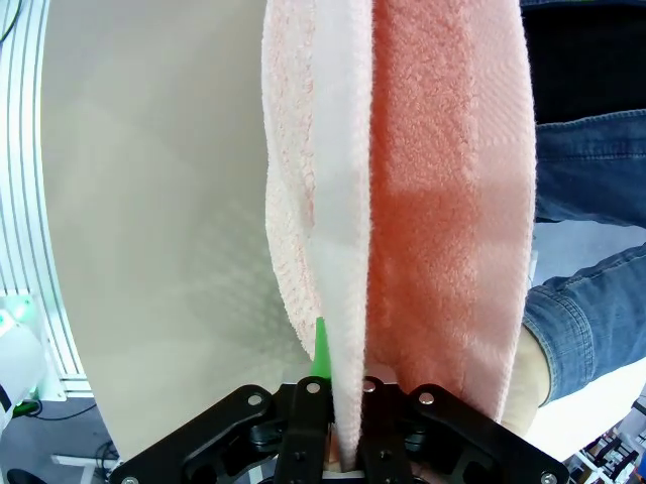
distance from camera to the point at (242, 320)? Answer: 499 mm
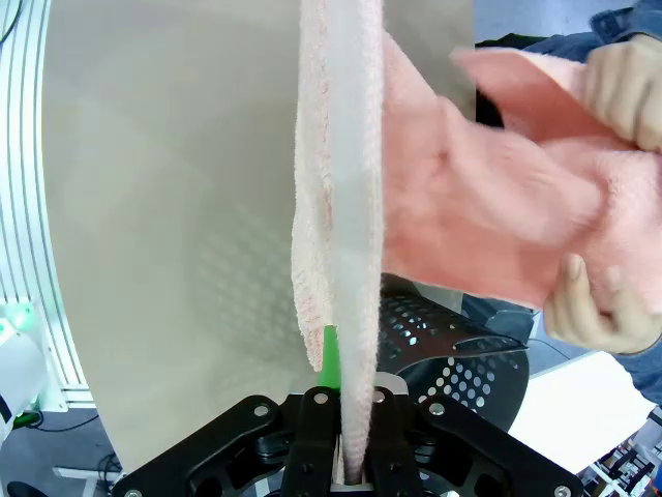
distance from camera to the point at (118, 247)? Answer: 421 mm
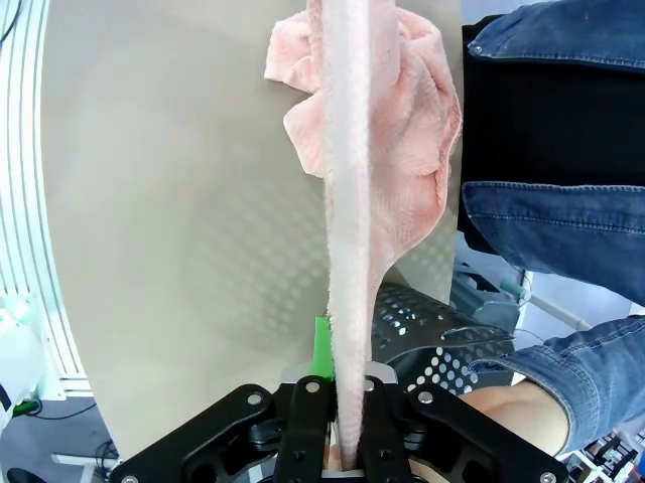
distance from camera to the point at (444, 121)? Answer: 432 mm
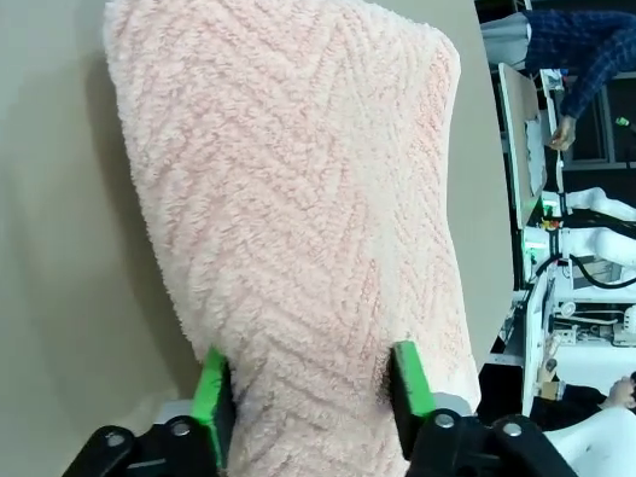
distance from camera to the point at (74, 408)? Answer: 122 mm
